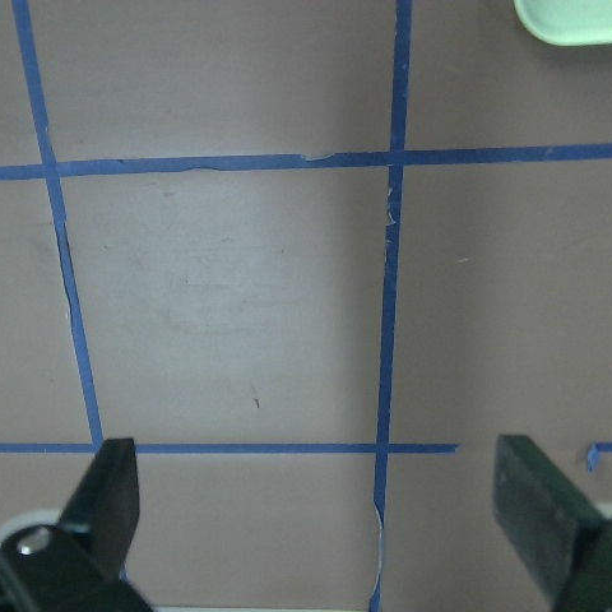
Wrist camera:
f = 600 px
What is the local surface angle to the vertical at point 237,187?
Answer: 90°
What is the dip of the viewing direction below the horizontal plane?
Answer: 67°
